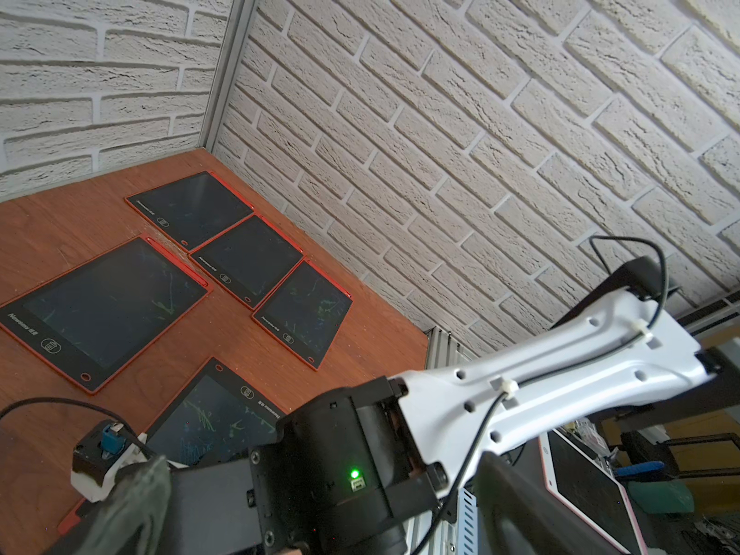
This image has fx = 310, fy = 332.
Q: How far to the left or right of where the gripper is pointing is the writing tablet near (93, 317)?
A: Looks like 29.7 centimeters left.
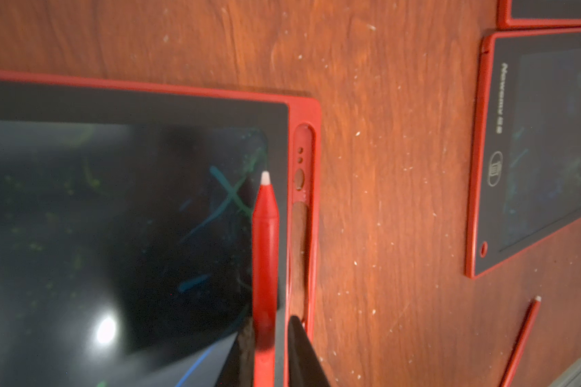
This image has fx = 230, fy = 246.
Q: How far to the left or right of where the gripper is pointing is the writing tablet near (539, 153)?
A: Looks like 18.7 centimeters right.
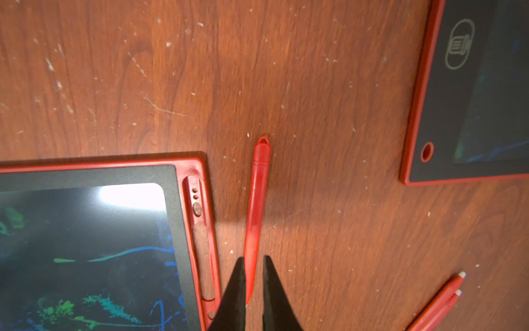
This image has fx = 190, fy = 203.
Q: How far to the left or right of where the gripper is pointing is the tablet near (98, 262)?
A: Looks like 9.9 centimeters left.
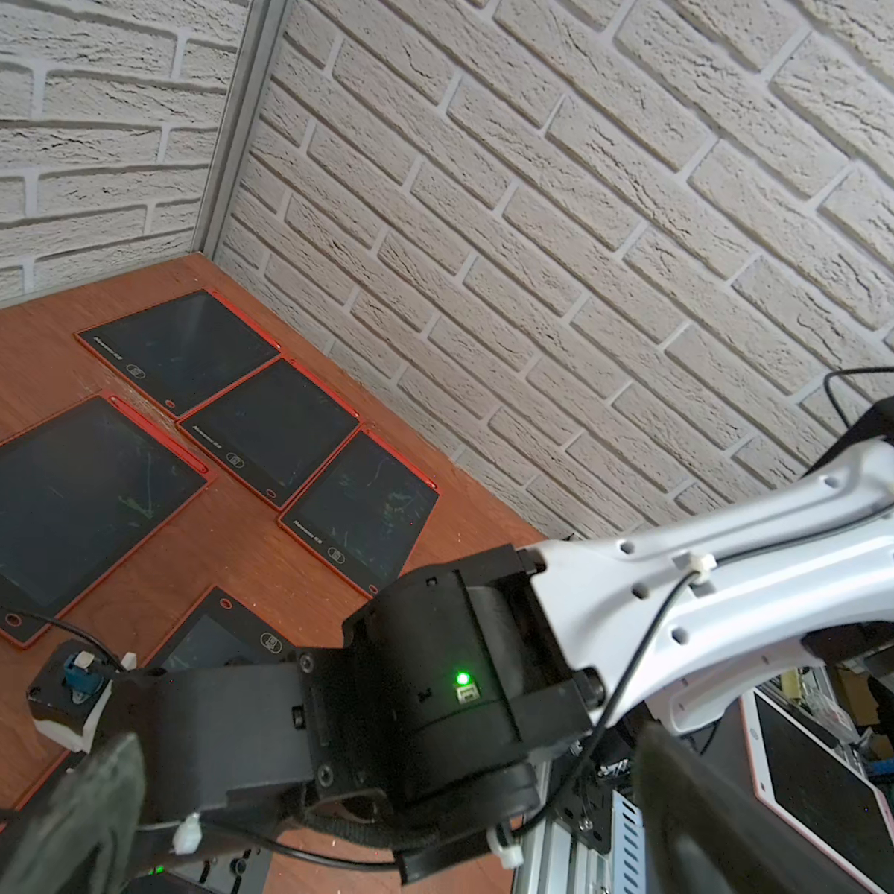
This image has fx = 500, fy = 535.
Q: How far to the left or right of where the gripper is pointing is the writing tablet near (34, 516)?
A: Looks like 29.2 centimeters left.
